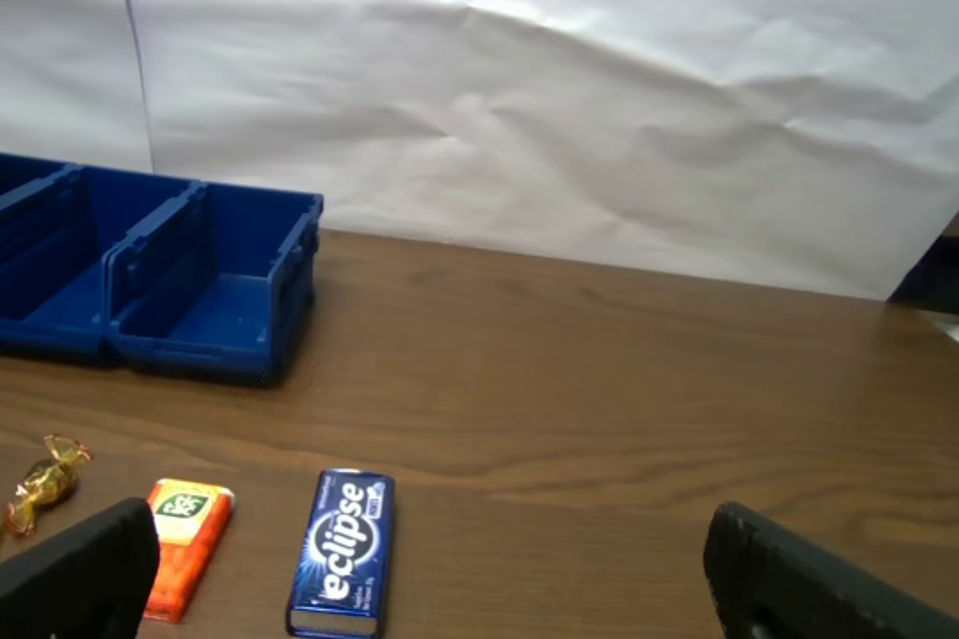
Lining up with the blue wrapper at <334, 611> — what's the left/right and up/down move for the gripper? I need it in centimetres. Answer in JSON. Count left and up as positive.
Answer:
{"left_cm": 4.1, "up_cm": -13.5}
Looking down the gripper's axis, how far ahead of the tips is the blue wrapper at <334, 611>? I need it in centimetres. Answer in JSON.
Answer:
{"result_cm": 7.4}
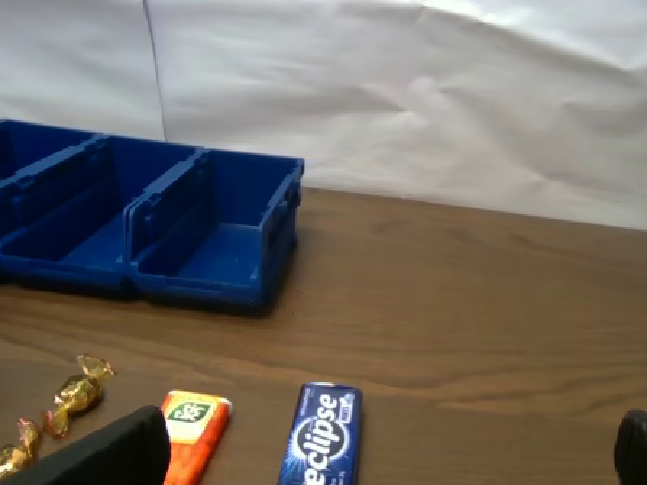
Lining up with the blue wrapper at <322, 449> — what's the left/right and up/down move for the gripper? I need it in centimetres. Answer in JSON. Positive means left and up.
Answer:
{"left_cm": 4.1, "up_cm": -13.3}
Looking down the gripper's axis, how far ahead of the tips is the blue wrapper at <322, 449>? I need it in centimetres. Answer in JSON.
Answer:
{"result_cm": 10.2}
